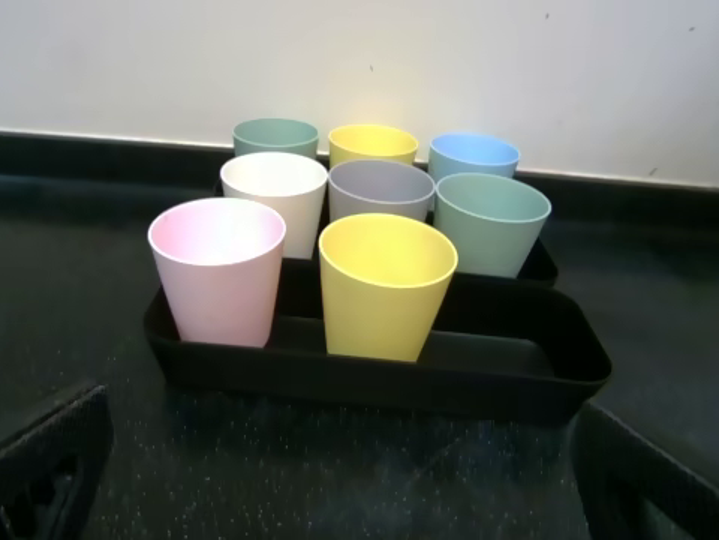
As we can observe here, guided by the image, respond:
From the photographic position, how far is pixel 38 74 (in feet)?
1.41

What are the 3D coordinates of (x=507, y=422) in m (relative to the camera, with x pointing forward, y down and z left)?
(0.287, 0.087, -0.084)

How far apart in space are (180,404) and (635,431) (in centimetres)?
24.5

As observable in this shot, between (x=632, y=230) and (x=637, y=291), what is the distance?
0.11 m

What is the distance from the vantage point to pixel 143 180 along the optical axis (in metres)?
0.48

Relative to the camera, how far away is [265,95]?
0.44m

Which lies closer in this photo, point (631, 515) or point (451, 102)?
point (631, 515)

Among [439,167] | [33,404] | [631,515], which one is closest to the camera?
[631,515]

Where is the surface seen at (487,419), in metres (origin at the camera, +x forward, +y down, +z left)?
(0.287, 0.086, -0.073)

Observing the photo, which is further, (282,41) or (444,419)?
(282,41)

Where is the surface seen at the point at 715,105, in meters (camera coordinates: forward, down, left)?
(0.460, -0.146, -0.315)

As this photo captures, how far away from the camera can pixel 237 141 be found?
0.39m

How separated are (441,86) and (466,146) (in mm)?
60

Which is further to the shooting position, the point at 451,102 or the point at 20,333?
the point at 451,102

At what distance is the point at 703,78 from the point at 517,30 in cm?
17.1

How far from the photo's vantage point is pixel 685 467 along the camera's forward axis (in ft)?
0.24

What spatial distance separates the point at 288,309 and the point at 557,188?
0.29 meters

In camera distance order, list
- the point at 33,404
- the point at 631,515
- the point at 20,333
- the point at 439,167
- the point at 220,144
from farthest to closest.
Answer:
the point at 220,144 → the point at 439,167 → the point at 20,333 → the point at 33,404 → the point at 631,515

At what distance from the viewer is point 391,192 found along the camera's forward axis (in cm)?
37.4

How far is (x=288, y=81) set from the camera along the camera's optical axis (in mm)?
438

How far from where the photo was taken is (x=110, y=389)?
274mm

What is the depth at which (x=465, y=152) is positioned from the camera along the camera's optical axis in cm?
42.9

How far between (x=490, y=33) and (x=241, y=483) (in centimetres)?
39.4
